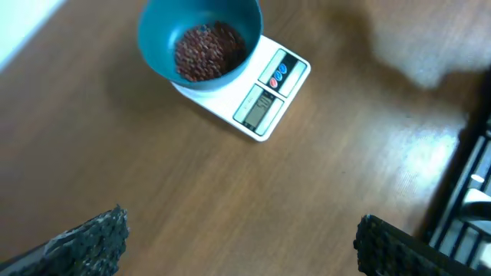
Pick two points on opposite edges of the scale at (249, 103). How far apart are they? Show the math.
True size ≈ 15.5 cm
Edge pixels: (217, 115), (266, 37)
Size in pixels = √((266 − 217)² + (115 − 37)²) = 92 px
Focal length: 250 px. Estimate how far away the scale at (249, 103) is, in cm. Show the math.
Distance from the camera = focal length × true size / size in pixels = 250 × 15.5 / 92 = 42.1 cm
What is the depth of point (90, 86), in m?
0.44
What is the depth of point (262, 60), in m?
0.40
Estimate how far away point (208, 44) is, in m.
0.39
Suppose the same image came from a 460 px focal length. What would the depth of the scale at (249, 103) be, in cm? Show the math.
Distance from the camera = focal length × true size / size in pixels = 460 × 15.5 / 92 = 77.5 cm
